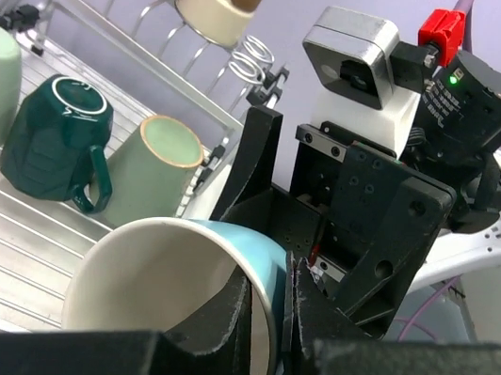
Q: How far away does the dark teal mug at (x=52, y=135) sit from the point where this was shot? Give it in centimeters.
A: Roughly 33.0 cm.
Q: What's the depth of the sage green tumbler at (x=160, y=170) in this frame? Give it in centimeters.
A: About 37.4 cm from the camera.
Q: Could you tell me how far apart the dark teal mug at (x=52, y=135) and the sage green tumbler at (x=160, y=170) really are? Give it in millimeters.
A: Roughly 98 mm in a straight line.
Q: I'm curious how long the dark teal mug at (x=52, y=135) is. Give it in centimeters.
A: Around 12.7 cm, longest side.
